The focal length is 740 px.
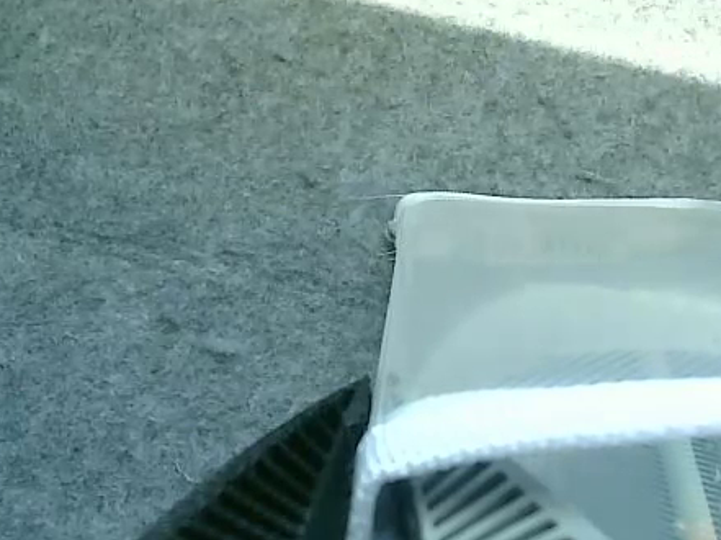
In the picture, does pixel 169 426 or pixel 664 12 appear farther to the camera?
pixel 664 12

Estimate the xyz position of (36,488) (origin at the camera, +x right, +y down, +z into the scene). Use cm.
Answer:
(-11.2, 7.6, 26.0)

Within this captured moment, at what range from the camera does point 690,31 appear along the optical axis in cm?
30.3

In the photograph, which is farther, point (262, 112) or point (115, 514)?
point (262, 112)

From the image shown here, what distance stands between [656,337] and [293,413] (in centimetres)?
13.4

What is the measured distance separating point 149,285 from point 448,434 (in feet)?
0.650

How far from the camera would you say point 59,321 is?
10.68 inches

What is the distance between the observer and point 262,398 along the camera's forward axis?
26.8 cm

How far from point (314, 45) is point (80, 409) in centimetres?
16.3

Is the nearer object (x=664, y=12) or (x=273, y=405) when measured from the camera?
(x=273, y=405)

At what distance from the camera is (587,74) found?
0.298m

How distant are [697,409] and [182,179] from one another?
0.733 ft

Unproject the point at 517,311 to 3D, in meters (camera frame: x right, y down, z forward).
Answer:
(0.056, 0.015, 0.261)

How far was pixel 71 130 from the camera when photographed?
0.938 feet

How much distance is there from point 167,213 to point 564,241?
0.149 metres

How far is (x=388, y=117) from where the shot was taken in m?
0.291

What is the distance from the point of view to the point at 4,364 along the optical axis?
0.268 m

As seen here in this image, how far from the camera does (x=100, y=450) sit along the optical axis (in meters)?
0.263

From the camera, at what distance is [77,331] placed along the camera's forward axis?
27.1 centimetres

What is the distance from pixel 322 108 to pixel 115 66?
0.265 ft

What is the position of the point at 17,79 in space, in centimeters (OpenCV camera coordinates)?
(-13.0, -7.2, 28.9)
